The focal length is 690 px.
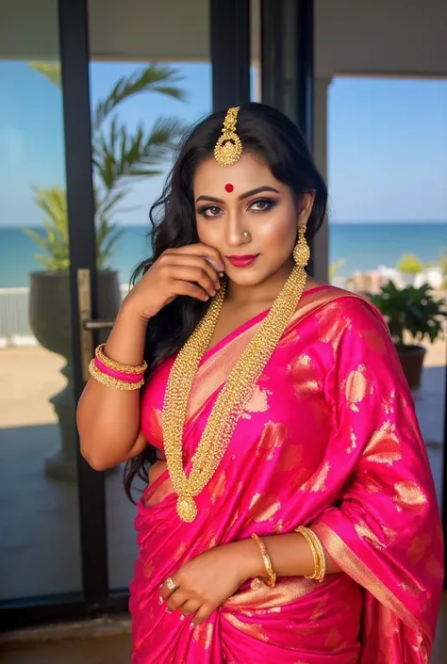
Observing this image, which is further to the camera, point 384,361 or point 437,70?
point 437,70

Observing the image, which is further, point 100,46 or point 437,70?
point 437,70

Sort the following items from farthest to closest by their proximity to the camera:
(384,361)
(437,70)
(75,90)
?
(437,70) → (75,90) → (384,361)

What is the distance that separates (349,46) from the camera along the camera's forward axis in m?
4.52

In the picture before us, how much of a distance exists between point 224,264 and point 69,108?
49.6 inches

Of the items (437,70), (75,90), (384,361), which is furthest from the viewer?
(437,70)

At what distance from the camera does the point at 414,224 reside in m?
27.0

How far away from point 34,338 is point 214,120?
4.64 ft

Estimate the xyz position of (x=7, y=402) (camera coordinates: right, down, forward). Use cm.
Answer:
(-74, 24, 234)

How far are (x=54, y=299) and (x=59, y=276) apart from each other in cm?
8

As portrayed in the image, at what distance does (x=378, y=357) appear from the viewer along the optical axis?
100 cm

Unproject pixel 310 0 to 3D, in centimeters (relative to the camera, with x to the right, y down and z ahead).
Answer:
(27, -104, 216)

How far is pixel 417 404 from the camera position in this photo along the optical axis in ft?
17.0

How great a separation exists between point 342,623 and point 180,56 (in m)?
1.77

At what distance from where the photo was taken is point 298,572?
0.99 meters

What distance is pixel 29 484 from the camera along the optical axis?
2373 mm

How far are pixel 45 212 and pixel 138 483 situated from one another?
1.01m

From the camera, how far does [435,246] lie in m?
27.0

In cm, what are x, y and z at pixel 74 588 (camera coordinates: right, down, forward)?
(-52, 90, 241)

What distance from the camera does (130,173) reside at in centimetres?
224

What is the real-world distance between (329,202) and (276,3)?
1.30 metres

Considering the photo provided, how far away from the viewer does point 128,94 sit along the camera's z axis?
2191 millimetres

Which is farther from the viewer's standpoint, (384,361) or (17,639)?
(17,639)
